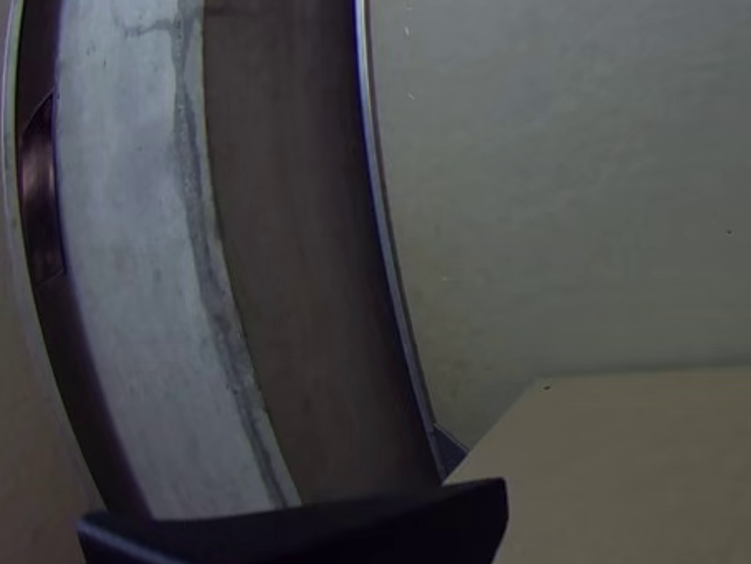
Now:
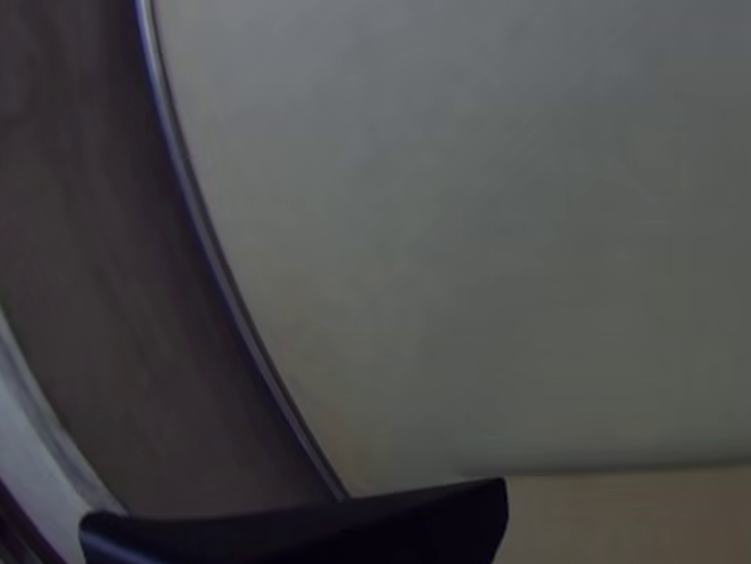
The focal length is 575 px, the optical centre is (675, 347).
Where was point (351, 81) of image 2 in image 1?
[504, 4]
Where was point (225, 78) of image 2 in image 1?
out of view
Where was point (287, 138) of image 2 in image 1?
[444, 42]
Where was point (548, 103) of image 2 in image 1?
[647, 22]
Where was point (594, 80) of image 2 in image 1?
[680, 8]
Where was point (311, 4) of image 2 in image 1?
out of view
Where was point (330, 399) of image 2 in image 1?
[428, 266]
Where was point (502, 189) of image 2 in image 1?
[608, 80]
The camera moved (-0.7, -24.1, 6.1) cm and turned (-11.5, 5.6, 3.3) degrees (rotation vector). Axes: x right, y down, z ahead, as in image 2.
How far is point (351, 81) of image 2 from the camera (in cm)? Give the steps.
Match in image 1: (504, 4)
Lens distortion: too large to triangulate
Depth by eye ~ 33.8 cm
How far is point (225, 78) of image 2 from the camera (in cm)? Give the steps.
Match in image 1: out of view, so can't triangulate
Depth by eye ~ 32.4 cm
